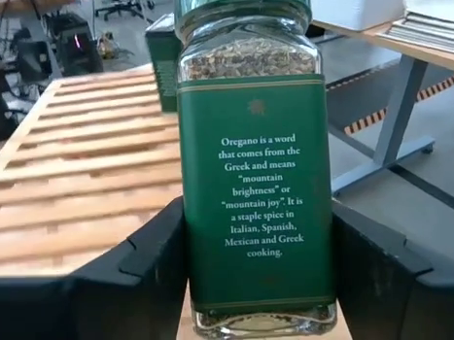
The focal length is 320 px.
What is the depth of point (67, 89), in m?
0.382
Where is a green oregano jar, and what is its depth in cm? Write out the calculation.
Location: (256, 165)
Edge pixels: (182, 166), (329, 158)
Span in pixels = sqrt((329 - 182)**2 + (166 - 158)**2) = 147 px
Physical span ~ 4.1 cm
Depth = focal length * physical span / span in pixels = 320 * 4.1 / 147 = 8.9 cm
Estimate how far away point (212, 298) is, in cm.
8.5
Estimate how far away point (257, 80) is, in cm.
8.5
